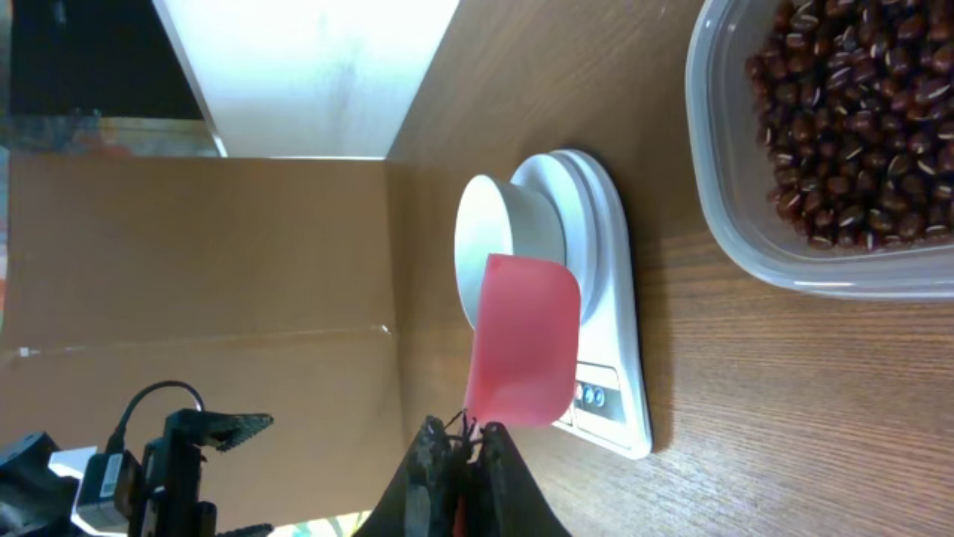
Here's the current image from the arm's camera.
> Is the pink scoop small enough across to fit a 40 millimetres opening?
Yes
> What's the biggest dimension of the pink scoop in millimeters? A rough figure will do. Number only.
38
> Work out how far the pink scoop is from the camera's viewpoint. Answer in millimeters. A rough figure will do. Number only.
106
